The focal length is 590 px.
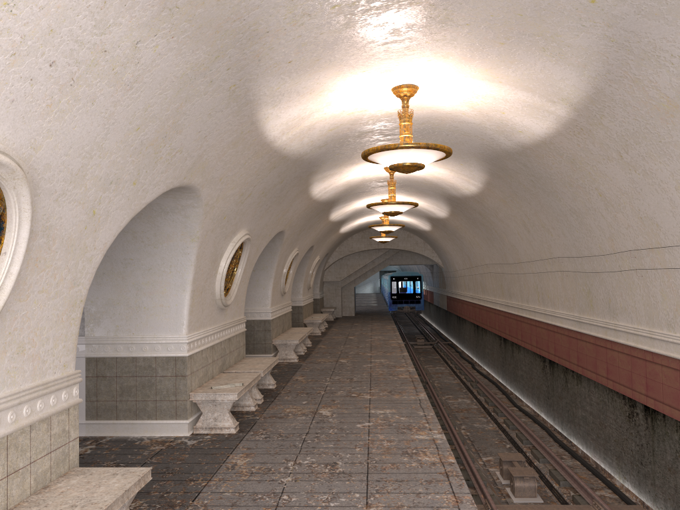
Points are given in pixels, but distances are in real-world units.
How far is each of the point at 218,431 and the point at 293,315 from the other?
11.9 meters

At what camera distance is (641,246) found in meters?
6.76

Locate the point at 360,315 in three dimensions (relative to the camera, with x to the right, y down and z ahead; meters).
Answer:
(0.99, 2.93, 28.66)

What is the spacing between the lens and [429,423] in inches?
300

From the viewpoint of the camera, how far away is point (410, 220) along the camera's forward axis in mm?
21206

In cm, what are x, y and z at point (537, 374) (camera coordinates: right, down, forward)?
(410, 248, 1224)

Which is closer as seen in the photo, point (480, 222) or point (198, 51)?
point (198, 51)

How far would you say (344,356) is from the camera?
14.0 meters

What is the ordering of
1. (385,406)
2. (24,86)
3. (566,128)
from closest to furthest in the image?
(24,86), (566,128), (385,406)

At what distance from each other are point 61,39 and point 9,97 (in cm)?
39

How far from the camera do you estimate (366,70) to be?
5.86 meters

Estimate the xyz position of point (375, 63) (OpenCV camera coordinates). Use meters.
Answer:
(0.34, -1.86, 5.70)

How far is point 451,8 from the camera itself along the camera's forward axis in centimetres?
461

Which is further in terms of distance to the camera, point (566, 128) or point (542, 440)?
point (542, 440)

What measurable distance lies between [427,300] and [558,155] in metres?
29.2

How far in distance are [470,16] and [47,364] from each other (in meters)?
4.15

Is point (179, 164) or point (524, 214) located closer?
point (179, 164)

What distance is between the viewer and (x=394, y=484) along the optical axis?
5.42 meters

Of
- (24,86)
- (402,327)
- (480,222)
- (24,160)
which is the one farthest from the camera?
(402,327)

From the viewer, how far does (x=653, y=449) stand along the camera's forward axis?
7176 millimetres

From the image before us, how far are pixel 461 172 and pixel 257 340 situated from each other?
590 cm

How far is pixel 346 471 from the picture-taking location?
5.82 m

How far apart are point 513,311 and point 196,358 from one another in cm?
846
